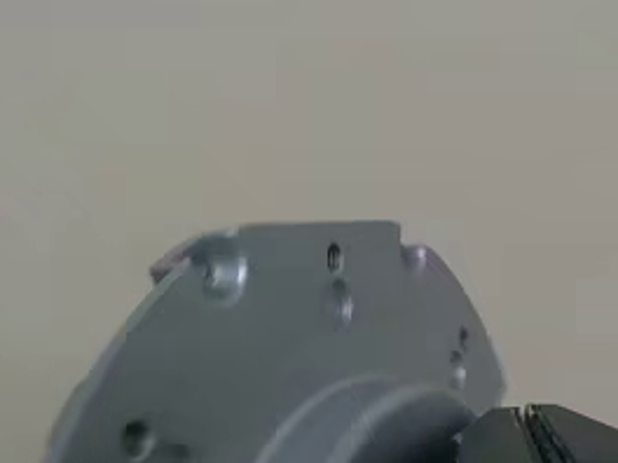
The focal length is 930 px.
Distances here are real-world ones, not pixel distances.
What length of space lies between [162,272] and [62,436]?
2.0cm

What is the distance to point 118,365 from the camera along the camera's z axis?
77mm

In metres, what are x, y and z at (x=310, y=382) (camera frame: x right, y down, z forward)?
(0.000, 0.015, 0.092)

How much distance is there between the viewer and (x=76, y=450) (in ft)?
0.238

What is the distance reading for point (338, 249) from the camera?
9.9 centimetres

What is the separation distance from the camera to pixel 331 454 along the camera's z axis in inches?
3.46

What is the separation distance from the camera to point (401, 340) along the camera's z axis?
4.19 inches

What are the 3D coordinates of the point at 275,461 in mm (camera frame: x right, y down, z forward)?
(-3, 21, 86)

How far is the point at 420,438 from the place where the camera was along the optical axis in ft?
0.326

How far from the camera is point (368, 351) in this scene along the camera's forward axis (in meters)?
0.101

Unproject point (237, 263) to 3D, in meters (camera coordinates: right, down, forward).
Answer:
(-0.006, 0.003, 0.087)

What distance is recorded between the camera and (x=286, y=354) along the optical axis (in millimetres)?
90

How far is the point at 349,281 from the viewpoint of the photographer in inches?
3.93
